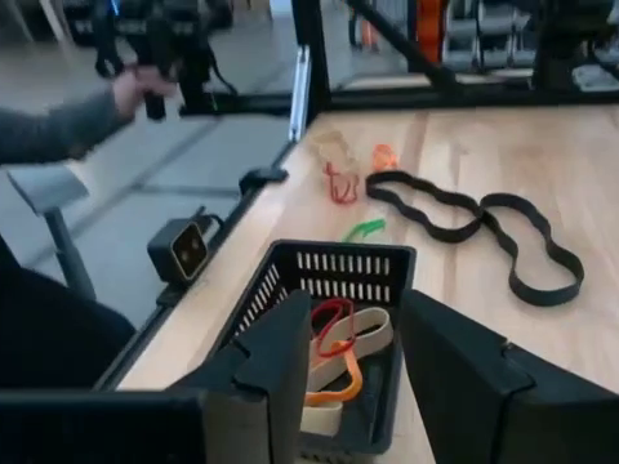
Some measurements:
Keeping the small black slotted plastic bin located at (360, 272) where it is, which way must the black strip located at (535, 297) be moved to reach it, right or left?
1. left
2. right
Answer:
1
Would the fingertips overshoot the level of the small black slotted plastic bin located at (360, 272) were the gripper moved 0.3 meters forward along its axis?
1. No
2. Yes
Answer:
2
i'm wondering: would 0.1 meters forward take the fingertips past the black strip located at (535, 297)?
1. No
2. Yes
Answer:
1
